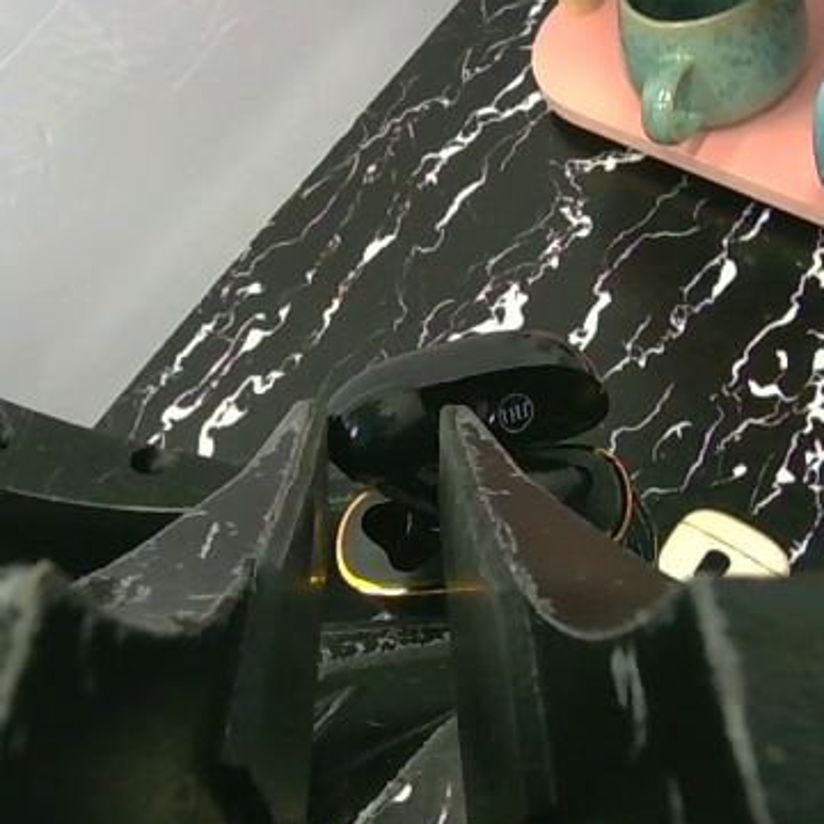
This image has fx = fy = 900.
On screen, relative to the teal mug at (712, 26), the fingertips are lower.
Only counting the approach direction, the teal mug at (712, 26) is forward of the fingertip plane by 33.9 cm.
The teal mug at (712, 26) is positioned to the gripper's right.
